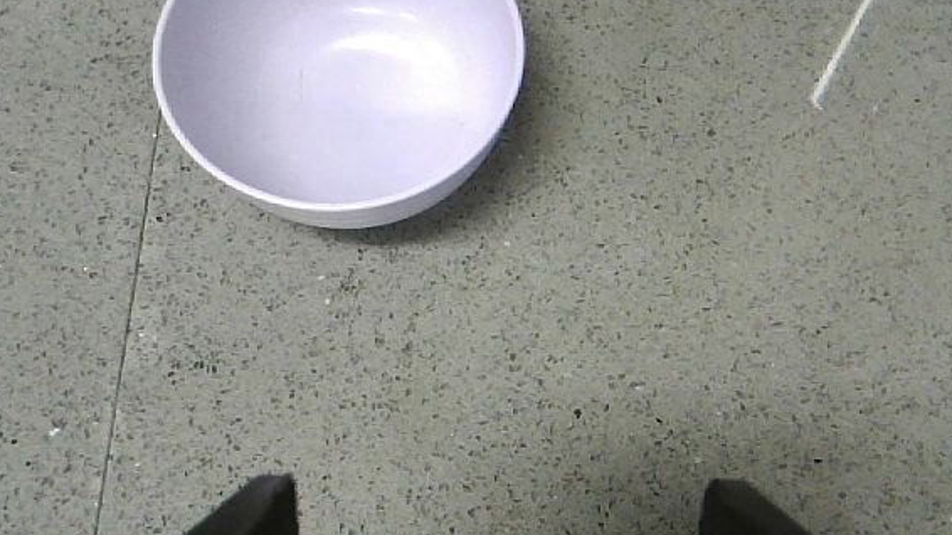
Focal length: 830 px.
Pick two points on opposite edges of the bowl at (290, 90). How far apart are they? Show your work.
Physical size ≈ 12.6 cm
Opposite edges: (157, 90), (517, 90)
Apparent size = 517 - 157 = 360 px
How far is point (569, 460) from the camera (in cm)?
31.1
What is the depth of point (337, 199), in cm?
32.9
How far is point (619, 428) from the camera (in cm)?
31.6
